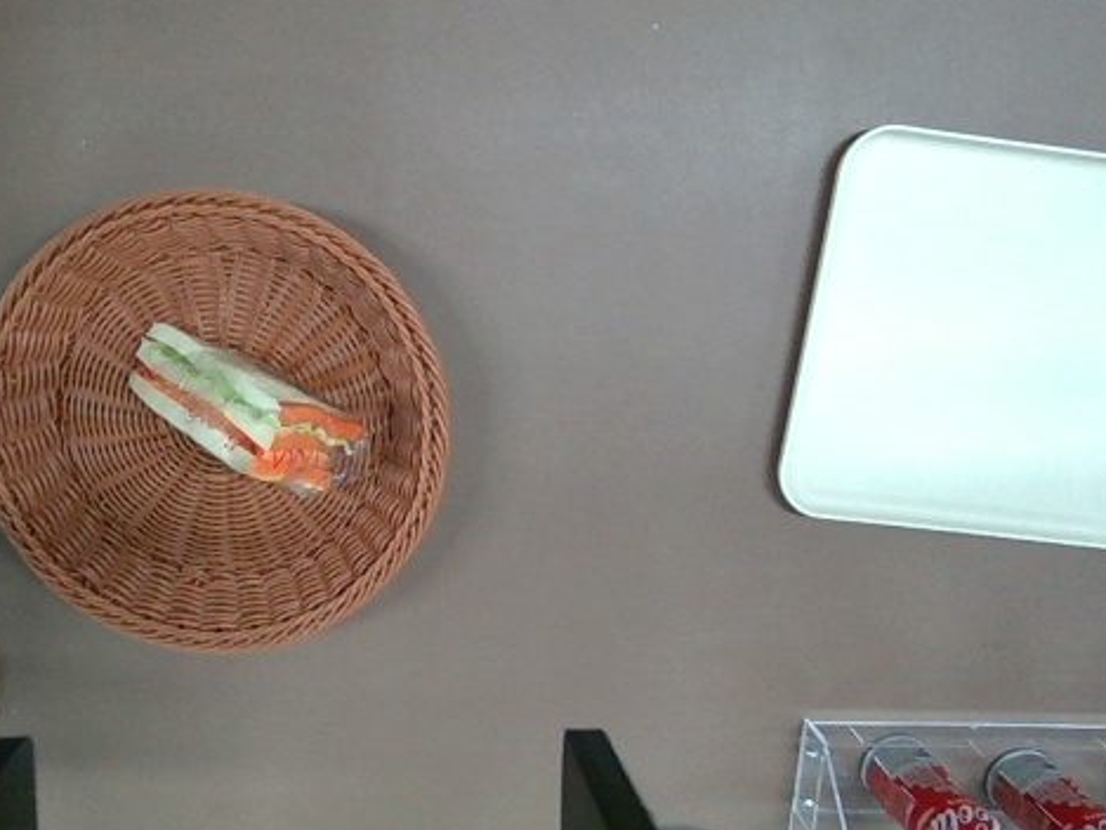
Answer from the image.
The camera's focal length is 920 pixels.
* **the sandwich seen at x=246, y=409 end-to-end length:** 15.5 centimetres
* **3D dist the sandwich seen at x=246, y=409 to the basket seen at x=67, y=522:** 18.1 centimetres
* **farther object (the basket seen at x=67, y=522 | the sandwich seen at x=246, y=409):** the basket
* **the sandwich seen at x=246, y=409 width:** 5.8 centimetres
